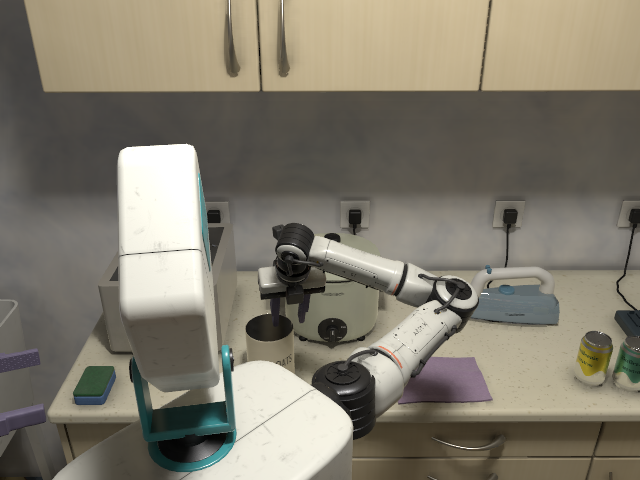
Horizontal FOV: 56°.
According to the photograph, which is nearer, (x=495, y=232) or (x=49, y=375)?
(x=495, y=232)

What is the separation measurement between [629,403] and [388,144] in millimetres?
848

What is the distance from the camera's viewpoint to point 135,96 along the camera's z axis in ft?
5.170

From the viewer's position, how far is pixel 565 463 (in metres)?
1.403

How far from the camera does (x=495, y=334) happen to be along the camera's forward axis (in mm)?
1531

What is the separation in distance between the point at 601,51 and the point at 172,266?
1047mm

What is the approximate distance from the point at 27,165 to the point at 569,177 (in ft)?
4.921

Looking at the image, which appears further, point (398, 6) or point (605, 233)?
point (605, 233)

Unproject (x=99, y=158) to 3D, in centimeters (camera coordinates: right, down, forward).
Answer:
(-60.4, -22.3, 165.5)

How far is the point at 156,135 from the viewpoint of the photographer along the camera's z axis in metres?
1.625

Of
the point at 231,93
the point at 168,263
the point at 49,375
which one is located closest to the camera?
the point at 168,263

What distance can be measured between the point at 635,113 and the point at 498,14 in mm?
657

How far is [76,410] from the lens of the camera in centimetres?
129.8

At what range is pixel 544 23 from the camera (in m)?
1.179

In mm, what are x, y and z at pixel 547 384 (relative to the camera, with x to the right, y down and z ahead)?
(514, 326, 1365)

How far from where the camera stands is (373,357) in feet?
2.977

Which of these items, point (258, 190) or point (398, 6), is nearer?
point (398, 6)

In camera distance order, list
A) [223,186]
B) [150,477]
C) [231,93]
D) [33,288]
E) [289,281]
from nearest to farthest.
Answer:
[150,477] → [289,281] → [231,93] → [223,186] → [33,288]

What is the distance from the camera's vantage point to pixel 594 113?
1599 millimetres

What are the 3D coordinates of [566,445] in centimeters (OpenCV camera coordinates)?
(56.1, 46.8, 137.6)

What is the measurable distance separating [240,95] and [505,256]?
89.9 cm

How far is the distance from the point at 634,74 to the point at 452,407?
78.4 cm

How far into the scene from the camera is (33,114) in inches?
62.90
